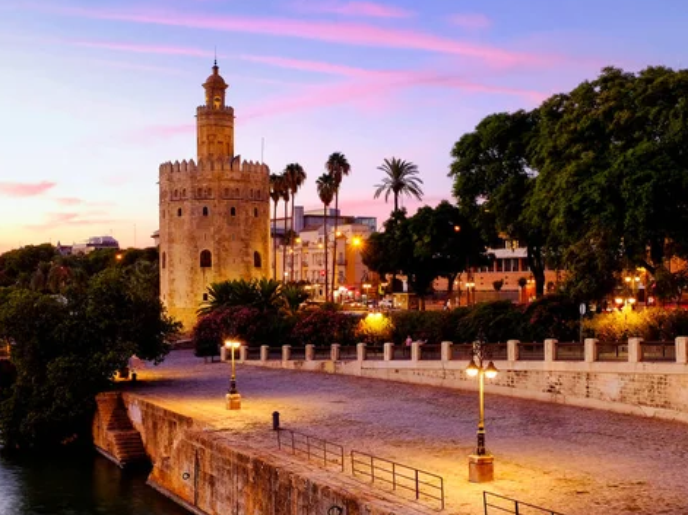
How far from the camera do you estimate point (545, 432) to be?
1134 inches

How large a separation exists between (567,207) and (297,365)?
1648 centimetres

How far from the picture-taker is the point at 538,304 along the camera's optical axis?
4416 cm

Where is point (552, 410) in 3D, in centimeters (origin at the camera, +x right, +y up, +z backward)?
(691, -508, -3332)

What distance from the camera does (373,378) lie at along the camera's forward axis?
45.0 m

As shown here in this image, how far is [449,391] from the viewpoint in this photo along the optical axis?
39.4 metres

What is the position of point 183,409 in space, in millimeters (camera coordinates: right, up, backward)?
(-5684, -5375, -35692)

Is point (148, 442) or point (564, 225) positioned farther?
point (564, 225)

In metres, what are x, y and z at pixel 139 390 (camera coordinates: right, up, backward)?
(-8.81, -5.73, -43.49)

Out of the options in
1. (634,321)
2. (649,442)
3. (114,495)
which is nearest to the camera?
(649,442)

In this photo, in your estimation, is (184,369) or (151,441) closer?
(151,441)

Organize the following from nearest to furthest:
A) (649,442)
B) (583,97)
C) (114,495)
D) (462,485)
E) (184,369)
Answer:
(462,485), (649,442), (114,495), (583,97), (184,369)

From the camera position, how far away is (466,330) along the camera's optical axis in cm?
4522

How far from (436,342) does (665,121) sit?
14346 mm

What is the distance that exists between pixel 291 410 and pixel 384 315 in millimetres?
18871

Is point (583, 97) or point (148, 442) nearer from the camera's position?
point (148, 442)

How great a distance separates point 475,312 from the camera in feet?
149

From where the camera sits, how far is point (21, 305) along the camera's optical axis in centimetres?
4318

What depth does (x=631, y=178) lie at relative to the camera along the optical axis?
40042 mm

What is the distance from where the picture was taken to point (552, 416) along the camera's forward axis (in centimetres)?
3198

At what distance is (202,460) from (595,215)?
21.2 m

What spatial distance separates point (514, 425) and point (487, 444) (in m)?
3.59

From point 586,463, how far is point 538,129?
109 ft
